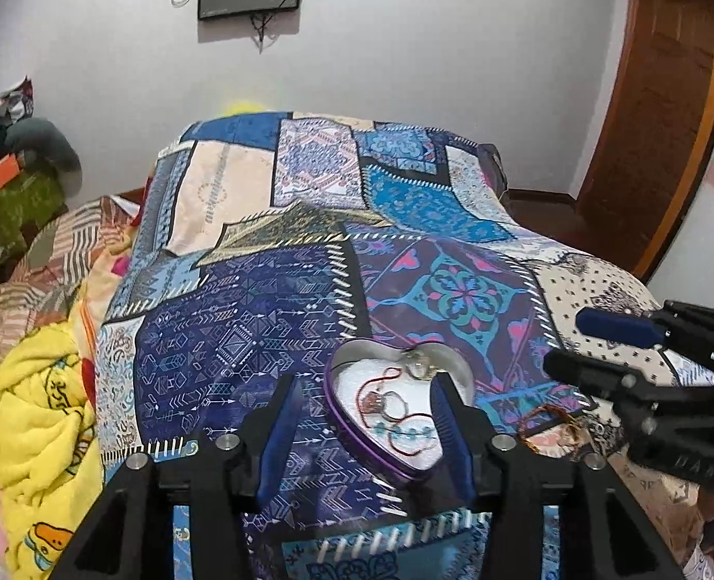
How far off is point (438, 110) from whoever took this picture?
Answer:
Approximately 1364 millimetres.
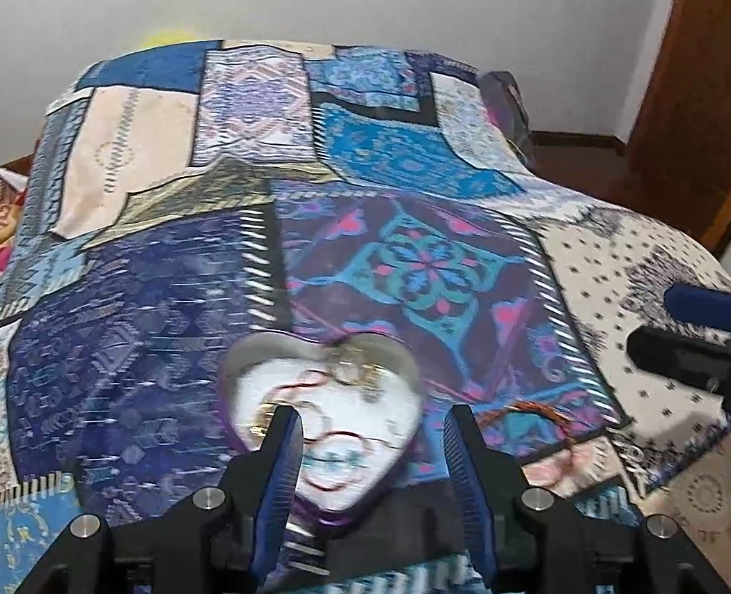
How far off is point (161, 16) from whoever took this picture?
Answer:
Approximately 1021 millimetres.
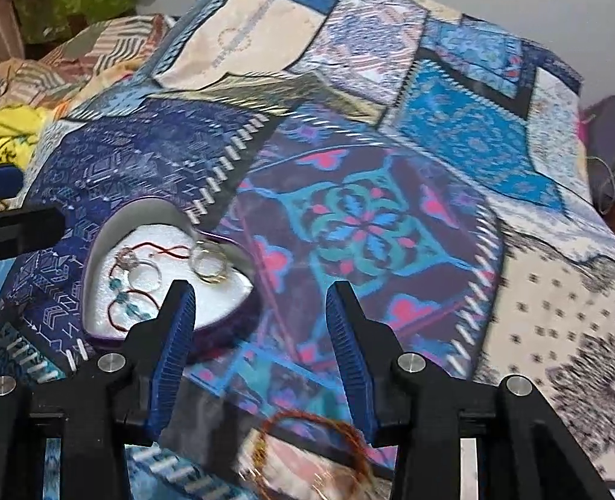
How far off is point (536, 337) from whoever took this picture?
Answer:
Approximately 218 millimetres.
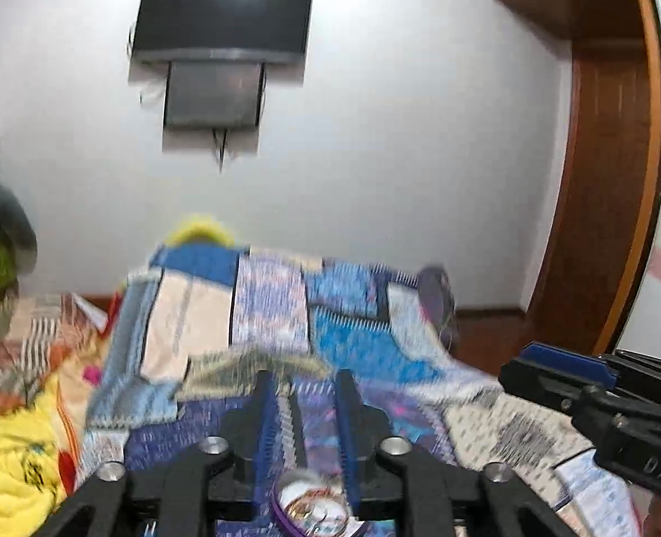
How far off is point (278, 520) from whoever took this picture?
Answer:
Approximately 247 millimetres.
